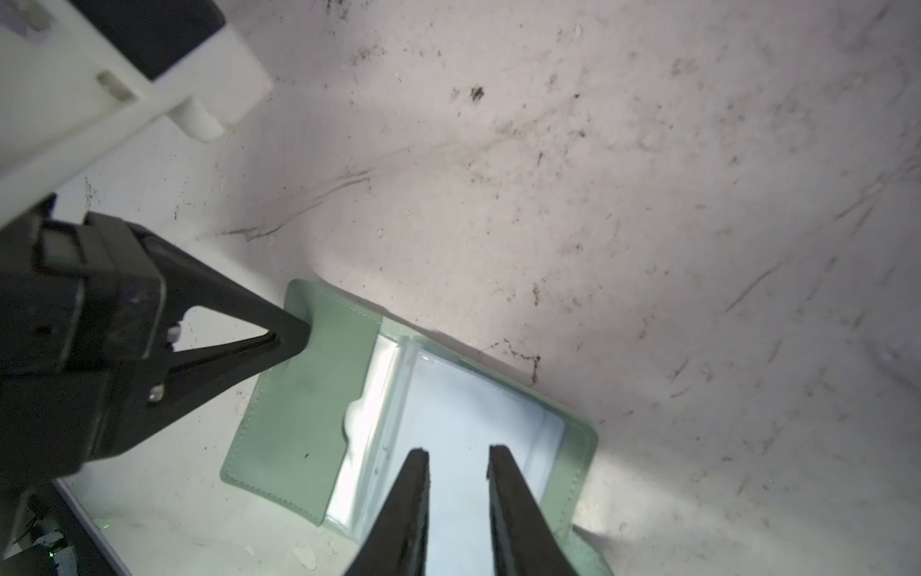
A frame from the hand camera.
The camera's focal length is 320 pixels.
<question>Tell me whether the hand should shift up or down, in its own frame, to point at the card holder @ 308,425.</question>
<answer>down</answer>
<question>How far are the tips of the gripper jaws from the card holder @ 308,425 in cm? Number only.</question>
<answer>10.8</answer>
